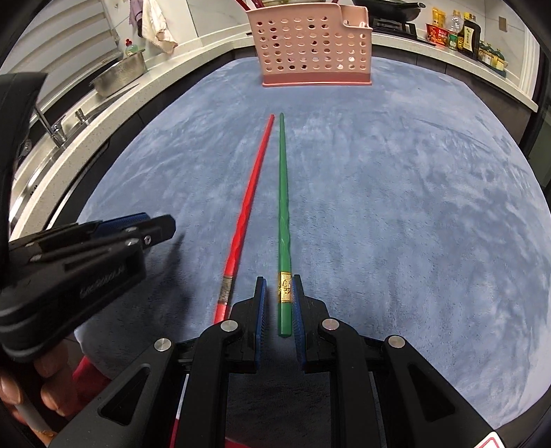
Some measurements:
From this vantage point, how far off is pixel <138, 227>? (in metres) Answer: 0.118 metres
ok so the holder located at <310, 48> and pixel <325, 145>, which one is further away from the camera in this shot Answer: the holder located at <310, 48>
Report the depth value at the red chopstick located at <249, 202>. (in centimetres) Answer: 17.3 centimetres
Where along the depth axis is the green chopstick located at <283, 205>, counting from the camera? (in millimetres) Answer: 164 millimetres
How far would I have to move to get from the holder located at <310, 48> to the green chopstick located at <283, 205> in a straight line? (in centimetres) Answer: 26.6 centimetres
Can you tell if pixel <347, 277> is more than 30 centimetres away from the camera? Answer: nope
